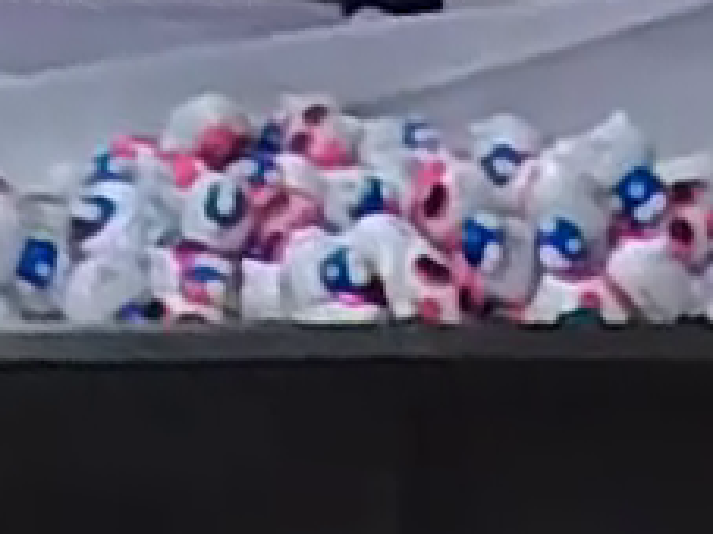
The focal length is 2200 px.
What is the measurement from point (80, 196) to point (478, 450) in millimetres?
232

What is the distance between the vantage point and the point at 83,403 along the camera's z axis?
48.3cm

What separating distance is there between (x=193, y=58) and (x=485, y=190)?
161mm

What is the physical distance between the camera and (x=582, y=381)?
18.81 inches

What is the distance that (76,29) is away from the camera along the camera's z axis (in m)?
0.733

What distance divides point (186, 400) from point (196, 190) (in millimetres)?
204

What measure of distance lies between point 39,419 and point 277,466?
0.179ft

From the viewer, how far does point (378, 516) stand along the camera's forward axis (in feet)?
1.667

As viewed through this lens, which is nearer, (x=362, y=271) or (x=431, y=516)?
(x=431, y=516)

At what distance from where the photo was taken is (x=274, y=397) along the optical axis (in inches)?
18.95

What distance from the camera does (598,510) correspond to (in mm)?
507

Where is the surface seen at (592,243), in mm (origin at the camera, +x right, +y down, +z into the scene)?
(66, -7, 616)

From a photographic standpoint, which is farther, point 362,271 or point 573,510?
point 362,271

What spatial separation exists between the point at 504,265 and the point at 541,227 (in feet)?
0.049

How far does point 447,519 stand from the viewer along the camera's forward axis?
1.673 ft

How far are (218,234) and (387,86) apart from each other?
13.2 cm

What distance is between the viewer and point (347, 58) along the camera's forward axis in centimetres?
75.3

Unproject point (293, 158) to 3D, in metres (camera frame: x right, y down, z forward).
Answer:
(-0.020, -0.035, 0.705)

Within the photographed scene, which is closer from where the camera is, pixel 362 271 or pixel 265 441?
pixel 265 441

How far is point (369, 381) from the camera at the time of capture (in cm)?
47.6

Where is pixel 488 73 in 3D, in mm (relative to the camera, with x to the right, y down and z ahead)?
(45, -66, 758)
